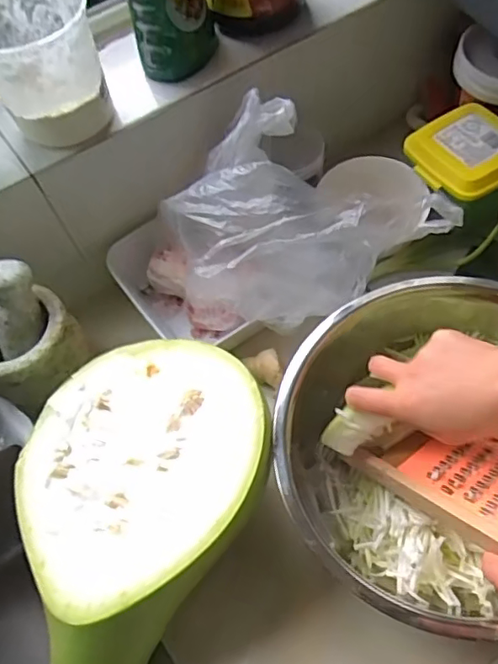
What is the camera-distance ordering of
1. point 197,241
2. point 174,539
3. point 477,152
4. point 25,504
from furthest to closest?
point 477,152 → point 197,241 → point 25,504 → point 174,539

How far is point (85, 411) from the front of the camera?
507 mm

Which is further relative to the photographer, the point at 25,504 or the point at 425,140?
the point at 425,140

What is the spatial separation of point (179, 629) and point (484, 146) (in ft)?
1.900

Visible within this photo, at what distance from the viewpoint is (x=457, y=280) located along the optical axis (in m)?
0.501

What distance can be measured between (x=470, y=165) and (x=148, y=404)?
1.375 feet

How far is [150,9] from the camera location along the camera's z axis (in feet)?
1.875

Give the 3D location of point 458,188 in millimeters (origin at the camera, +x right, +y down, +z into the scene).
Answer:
(223, -151, 598)

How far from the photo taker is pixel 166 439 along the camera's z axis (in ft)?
1.509

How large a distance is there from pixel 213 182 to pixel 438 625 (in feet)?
1.322

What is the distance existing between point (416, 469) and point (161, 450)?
8.32 inches

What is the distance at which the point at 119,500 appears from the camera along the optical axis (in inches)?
17.77

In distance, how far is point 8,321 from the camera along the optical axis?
0.544 meters

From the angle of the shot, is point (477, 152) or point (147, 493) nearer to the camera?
point (147, 493)

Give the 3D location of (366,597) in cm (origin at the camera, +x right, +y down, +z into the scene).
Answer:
(8.1, 18.3, 37.4)

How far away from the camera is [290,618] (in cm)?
49.1

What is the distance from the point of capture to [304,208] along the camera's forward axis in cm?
49.9

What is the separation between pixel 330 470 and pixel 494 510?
0.561 ft

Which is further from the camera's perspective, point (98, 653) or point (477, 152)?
point (477, 152)

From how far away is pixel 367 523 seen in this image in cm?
48.2

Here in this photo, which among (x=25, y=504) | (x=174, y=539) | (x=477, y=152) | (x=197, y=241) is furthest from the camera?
(x=477, y=152)

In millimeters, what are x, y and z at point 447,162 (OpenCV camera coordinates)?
(213, -180, 609)

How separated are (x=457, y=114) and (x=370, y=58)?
0.486ft
